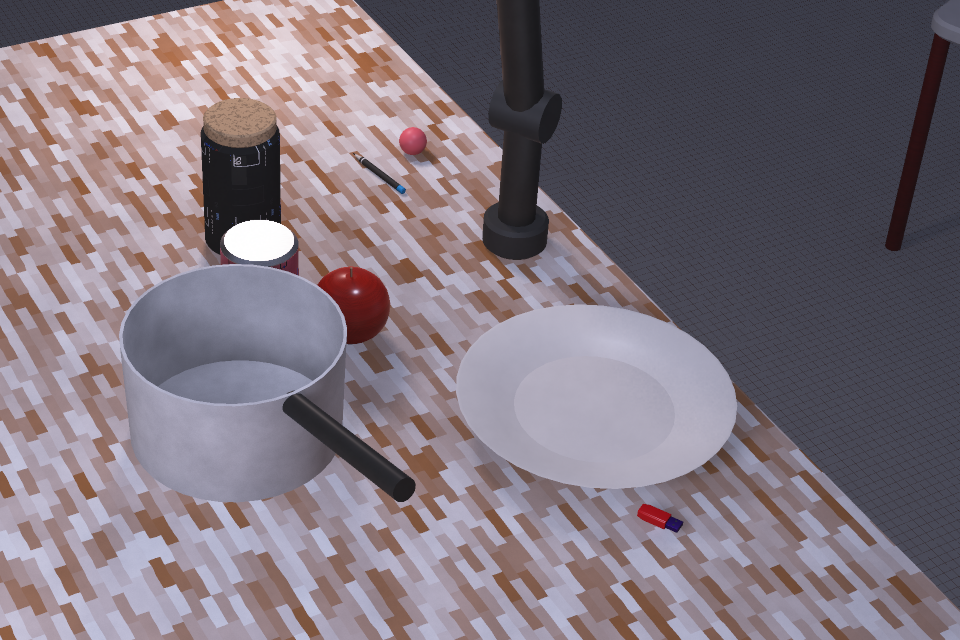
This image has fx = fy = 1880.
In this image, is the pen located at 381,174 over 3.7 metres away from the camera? no
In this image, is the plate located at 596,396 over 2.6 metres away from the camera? no
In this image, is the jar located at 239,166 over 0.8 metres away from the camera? yes
